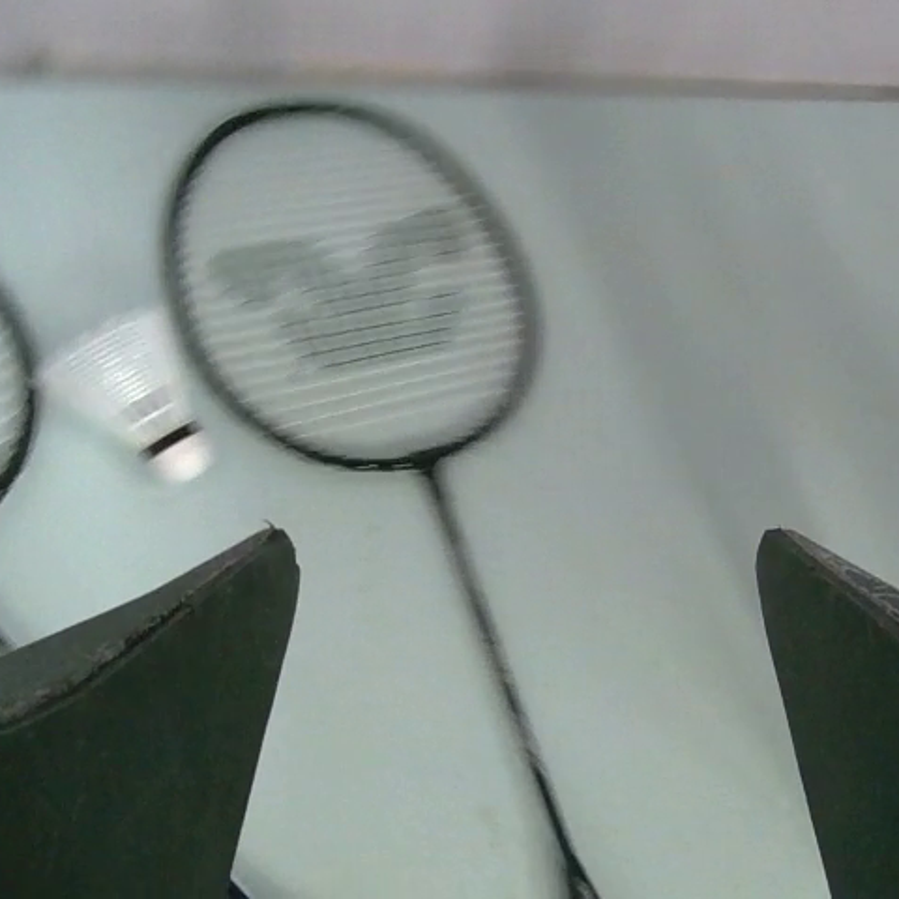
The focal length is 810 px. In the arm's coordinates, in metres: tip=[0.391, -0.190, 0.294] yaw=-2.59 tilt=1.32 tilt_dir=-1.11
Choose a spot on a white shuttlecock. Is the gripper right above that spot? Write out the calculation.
White shuttlecock: at (109, 375)
Where the gripper would land: (348, 709)
Gap right in the image ≈ -0.134 m
Gap up in the image ≈ 0.155 m
Image right, in the arm's axes = (cos(yaw), sin(yaw)) = (cos(-2.59), sin(-2.59)) = (-0.852, -0.524)
Image up, in the arm's axes = (-sin(yaw), cos(yaw)) = (0.524, -0.852)
Move = gap right × image right + gap up × image up = -0.134 × (-0.852, -0.524) + 0.155 × (0.524, -0.852) = (0.195, -0.062) m
Goal = tip + move = (0.391, -0.190) + (0.195, -0.062) = (0.586, -0.252) m
Length of the move = √(0.195² + (-0.062)²) = 0.205 m
Lined up (within 0.02 m)? 0.205 ≥ 0.02, so no
